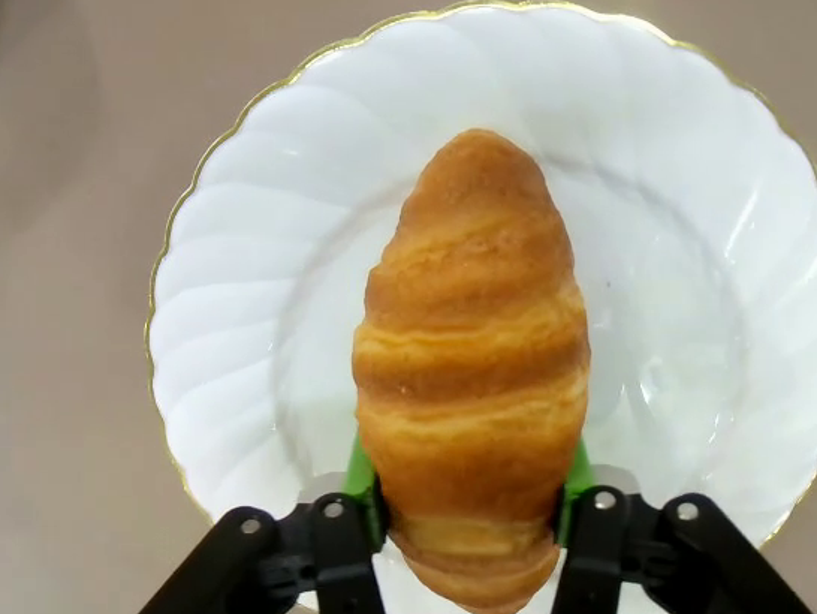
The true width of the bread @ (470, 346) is 2 inches.
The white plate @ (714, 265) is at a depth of 5 inches.
